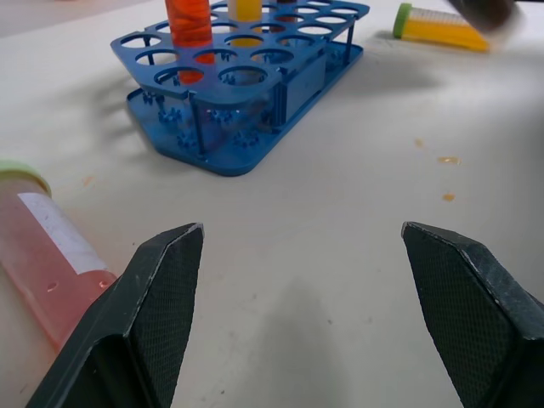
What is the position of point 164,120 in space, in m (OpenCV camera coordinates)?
(-0.078, -0.061, 0.242)

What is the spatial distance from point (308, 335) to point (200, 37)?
0.206m

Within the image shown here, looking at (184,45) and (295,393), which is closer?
(295,393)

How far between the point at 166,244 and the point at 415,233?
0.068 meters

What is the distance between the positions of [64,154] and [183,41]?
0.110 m

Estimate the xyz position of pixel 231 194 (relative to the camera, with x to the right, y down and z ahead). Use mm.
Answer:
(-23, -6, 190)

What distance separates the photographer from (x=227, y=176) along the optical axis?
0.663 feet

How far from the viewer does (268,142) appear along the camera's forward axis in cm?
22.3

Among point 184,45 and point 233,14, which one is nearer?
point 184,45

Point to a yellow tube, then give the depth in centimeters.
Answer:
(437, 26), 37.5 centimeters

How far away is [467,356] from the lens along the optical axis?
2.78 inches

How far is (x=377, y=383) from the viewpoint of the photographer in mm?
114

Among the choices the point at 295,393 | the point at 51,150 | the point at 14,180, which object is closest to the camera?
the point at 295,393

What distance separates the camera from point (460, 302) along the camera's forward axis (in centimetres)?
7.3

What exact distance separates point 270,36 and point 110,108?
0.137 meters

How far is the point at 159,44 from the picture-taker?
0.236 meters

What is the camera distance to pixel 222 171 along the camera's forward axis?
20.0 cm

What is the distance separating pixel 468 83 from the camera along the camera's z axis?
30.2 centimetres
